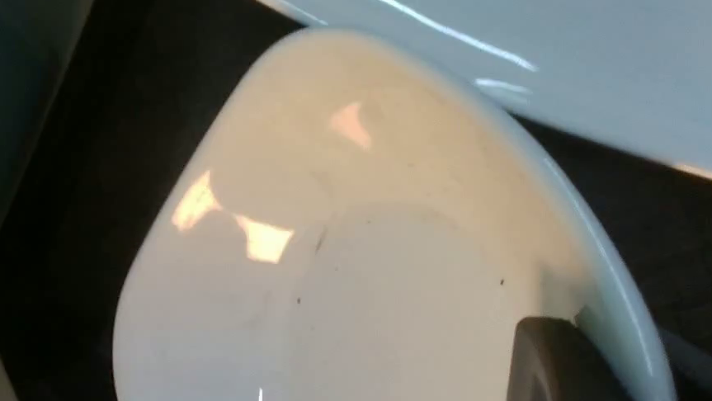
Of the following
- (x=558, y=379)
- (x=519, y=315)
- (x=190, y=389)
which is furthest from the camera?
(x=190, y=389)

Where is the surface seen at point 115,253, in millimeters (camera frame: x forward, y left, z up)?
(204, 67, -15)

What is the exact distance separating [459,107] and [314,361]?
0.066 metres

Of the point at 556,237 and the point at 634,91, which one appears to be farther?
the point at 634,91

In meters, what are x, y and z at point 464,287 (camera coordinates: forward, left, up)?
(0.137, -0.019, -0.016)

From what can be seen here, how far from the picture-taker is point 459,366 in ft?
0.461

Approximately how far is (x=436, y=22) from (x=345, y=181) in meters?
0.056

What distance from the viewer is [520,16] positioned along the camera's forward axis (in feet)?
0.576

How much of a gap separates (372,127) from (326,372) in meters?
0.054

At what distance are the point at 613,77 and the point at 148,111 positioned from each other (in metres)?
0.119

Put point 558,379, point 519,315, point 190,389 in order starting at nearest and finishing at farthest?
1. point 558,379
2. point 519,315
3. point 190,389

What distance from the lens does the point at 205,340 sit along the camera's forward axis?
0.163 meters

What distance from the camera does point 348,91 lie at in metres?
0.139

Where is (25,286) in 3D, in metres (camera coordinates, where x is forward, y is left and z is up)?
(0.209, 0.095, -0.025)

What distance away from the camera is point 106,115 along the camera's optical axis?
0.675 ft

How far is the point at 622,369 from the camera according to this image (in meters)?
0.103

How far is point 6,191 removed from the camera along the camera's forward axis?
20.7cm

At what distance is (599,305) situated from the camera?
10.8 centimetres

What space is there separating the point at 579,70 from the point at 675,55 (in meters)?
0.019

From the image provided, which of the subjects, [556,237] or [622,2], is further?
[622,2]

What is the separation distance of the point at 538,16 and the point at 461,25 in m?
0.017

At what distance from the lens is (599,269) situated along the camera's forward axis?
10.6 centimetres
